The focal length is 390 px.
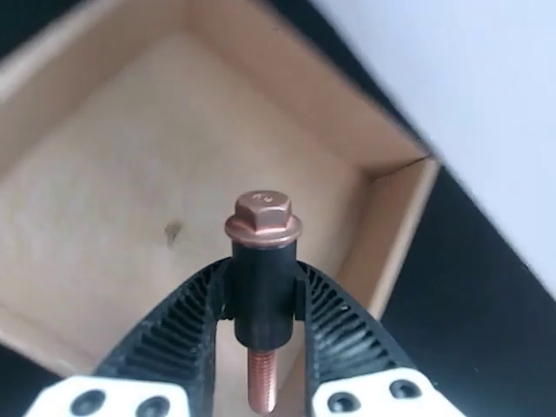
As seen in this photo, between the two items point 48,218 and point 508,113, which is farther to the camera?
point 508,113

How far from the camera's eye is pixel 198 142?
0.686 ft

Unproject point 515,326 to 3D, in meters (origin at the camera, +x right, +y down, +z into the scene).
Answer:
(0.161, 0.080, 0.263)

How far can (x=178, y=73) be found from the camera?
0.691 ft

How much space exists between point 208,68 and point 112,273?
0.395ft

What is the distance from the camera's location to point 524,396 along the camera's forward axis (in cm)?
24.5

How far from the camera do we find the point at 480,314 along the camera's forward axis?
254mm

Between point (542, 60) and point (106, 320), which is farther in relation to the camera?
point (542, 60)

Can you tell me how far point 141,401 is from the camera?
0.073 meters

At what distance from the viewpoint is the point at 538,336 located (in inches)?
10.55

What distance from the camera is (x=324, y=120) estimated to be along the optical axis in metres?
0.228

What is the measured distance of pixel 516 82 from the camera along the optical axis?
0.708ft

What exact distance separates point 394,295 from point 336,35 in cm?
17.5

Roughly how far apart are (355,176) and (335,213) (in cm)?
2.9

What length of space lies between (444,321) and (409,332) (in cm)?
2.8

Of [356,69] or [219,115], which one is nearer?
[219,115]

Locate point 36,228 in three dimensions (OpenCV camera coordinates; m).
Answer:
(-0.098, 0.009, 0.164)
